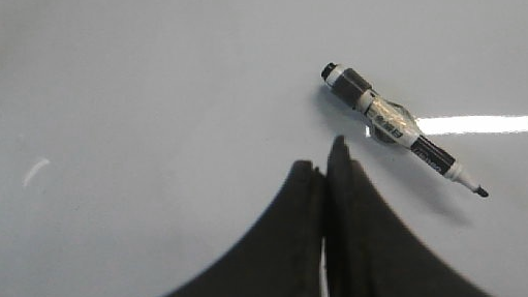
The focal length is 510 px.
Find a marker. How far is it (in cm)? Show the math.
Location: (393, 123)
Edges: (330, 63), (449, 179)
Span in pixels = √((449 - 330)² + (179 - 63)²) = 166 px
True span ≈ 11.2 cm
Depth = focal length · true span / span in pixels = 510 · 11.2 / 166 = 34.4 cm
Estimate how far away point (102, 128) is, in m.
0.369
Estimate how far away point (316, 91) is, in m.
0.373
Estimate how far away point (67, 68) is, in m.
0.378
